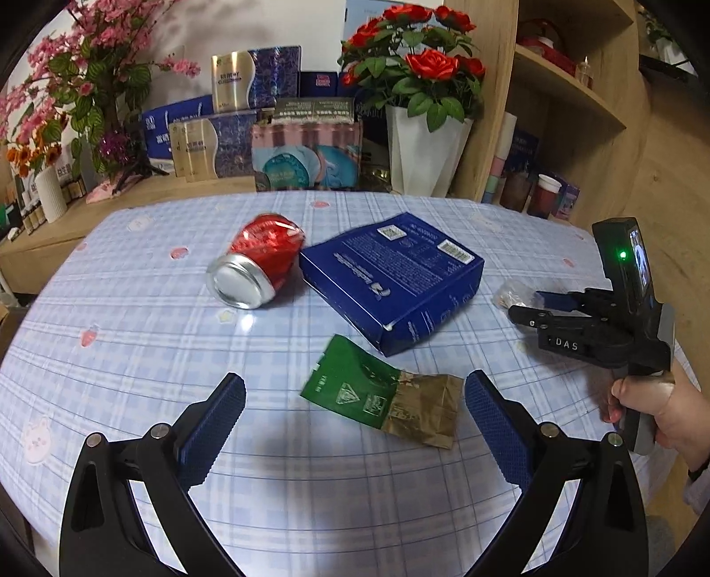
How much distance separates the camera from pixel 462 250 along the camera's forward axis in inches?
10.58

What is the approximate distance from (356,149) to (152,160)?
2.217 ft

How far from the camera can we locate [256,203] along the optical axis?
41.1cm

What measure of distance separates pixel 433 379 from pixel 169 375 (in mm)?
209

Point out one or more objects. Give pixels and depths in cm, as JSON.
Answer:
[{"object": "crumpled green-and-gold wrapper", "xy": [383, 397], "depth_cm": 17.0}, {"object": "flat blue box", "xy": [392, 278], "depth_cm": 22.7}, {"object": "dented red can", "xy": [260, 262], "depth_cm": 20.8}]

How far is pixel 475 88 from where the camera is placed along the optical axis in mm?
337

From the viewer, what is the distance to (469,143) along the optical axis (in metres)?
0.467

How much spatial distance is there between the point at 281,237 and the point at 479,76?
0.489 meters

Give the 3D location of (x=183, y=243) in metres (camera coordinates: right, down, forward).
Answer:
(-0.231, -0.070, 0.316)

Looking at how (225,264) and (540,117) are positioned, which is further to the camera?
(540,117)

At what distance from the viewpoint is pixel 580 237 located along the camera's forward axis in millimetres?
483

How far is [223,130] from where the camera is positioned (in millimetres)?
497

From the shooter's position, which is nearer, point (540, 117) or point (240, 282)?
point (240, 282)

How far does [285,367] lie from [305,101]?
1.906ft

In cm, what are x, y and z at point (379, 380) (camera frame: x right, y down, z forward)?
(1.8, 5.8, 18.0)

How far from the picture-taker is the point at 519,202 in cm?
55.9

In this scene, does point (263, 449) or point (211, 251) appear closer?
point (263, 449)

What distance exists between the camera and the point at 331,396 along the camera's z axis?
17.8 cm
